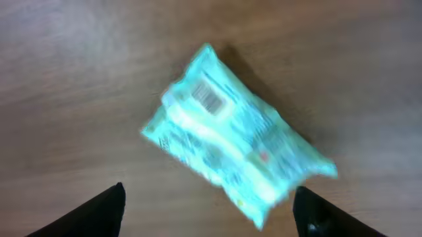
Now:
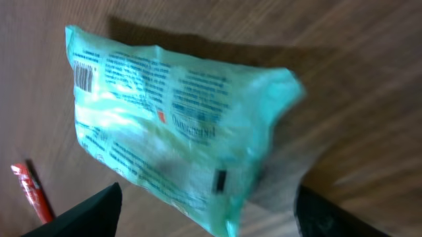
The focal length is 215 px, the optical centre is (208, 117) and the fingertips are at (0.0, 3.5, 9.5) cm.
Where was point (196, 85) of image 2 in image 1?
[298, 154]
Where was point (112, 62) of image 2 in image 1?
[249, 110]
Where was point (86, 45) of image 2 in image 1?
[228, 81]
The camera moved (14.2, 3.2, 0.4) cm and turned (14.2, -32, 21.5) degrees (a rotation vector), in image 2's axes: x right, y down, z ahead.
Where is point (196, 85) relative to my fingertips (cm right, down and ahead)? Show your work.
Match in image 1: (298, 154)
Lens distortion: small
Without the rotation = (298, 154) rotated by (-14.2, 32, -21.5) degrees = (560, 159)
Parallax in x = 560 - 196 = 364 px
Pixels from centre = 560 - 208 = 352 px
Depth = (focal length * move right - pixels from centre * move ahead) / parallax = (215 * 14.2 - 352 * 0.4) / 364 = (3053 - 140.8) / 364 = 2912.2 / 364 = 8.0 cm
Right of the camera = (x - centre x) * depth / focal length = (196 - 208) * 8.0 / 215 = -0.4 cm
Down from the camera = (y - centre y) * depth / focal length = (85 - 117) * 8.0 / 215 = -1.2 cm
From the fingertips = (right, down, depth) - fingertips = (-0.4, -1.2, 8.0) - (0.0, 3.5, 9.5) = (-0.4, -4.7, -1.5) cm
Would closing now pinch that exact spot? no
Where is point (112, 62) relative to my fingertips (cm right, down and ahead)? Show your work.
Match in image 1: (249, 110)
Lens distortion: small
Without the rotation = (249, 110) rotated by (-14.2, 32, -21.5) degrees = (410, 123)
Parallax in x = 410 - 112 = 298 px
Pixels from centre = 410 - 208 = 202 px
Depth = (focal length * move right - pixels from centre * move ahead) / parallax = (215 * 14.2 - 202 * 0.4) / 298 = (3053 - 80.8) / 298 = 2972.2 / 298 = 10.0 cm
Right of the camera = (x - centre x) * depth / focal length = (112 - 208) * 10.0 / 215 = -4.5 cm
Down from the camera = (y - centre y) * depth / focal length = (62 - 117) * 10.0 / 215 = -2.6 cm
From the fingertips = (right, down, depth) - fingertips = (-4.5, -2.6, 10.0) - (0.0, 3.5, 9.5) = (-4.5, -6.1, 0.5) cm
Would closing now pinch that exact spot? no
